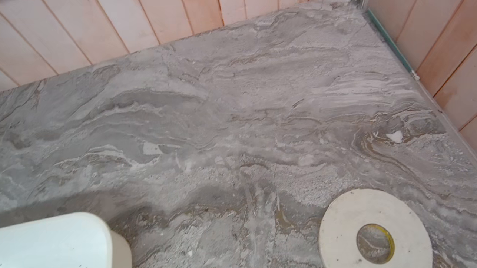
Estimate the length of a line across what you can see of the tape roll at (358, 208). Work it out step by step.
Real size ≈ 12.5 cm
Opposite edges: (320, 254), (429, 239)
Apparent size = √((429 - 320)² + (254 - 239)²) = 110 px
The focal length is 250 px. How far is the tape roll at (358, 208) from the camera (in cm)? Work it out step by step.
Depth = focal length × real size / apparent size = 250 × 12.5 / 110 = 28.4 cm
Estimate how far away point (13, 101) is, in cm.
46.4
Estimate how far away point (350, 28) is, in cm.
45.9
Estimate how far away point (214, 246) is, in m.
0.314
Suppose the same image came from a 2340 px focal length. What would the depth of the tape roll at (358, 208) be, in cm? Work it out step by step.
Depth = focal length × real size / apparent size = 2340 × 12.5 / 110 = 265.9 cm
